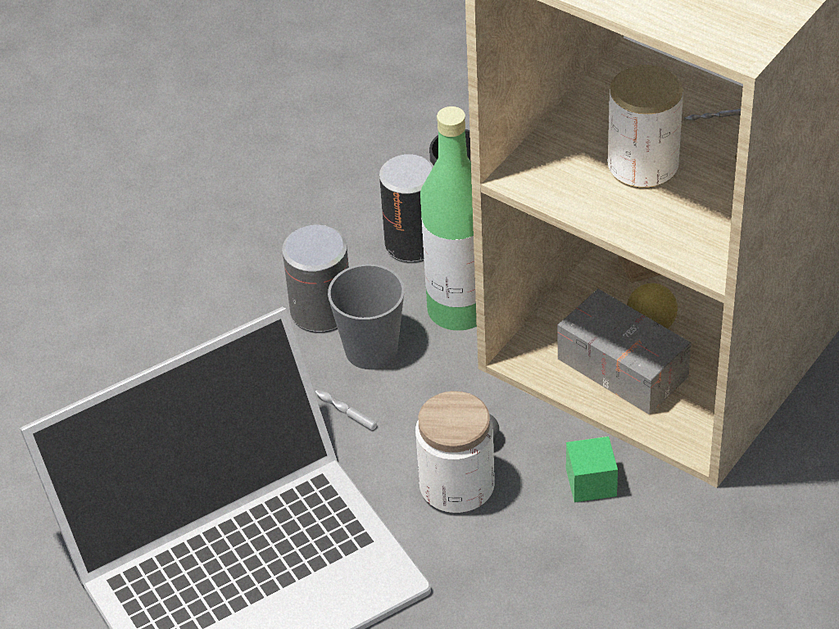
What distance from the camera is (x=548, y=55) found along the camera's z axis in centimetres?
225.8

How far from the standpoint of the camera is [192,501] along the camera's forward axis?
2.306m

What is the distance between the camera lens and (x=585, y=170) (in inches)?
88.84

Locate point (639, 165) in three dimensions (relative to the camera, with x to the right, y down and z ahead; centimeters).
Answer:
(22.6, -15.2, 220.9)

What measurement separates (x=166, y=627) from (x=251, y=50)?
36.86 inches

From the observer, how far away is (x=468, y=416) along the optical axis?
2.270m

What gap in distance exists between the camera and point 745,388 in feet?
7.460

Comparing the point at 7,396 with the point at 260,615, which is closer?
the point at 260,615

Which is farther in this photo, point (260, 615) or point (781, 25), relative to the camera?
point (260, 615)

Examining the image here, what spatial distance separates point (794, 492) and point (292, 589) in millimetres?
552

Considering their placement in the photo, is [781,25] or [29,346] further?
[29,346]

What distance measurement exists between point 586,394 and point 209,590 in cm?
48.3

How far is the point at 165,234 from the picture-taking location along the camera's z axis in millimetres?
2643

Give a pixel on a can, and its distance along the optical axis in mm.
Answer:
(313,273), 2445 mm

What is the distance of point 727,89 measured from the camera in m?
2.334

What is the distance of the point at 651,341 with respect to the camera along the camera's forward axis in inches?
94.27

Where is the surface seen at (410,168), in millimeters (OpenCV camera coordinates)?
(-11, -172, 2527)

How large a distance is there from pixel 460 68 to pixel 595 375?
582mm
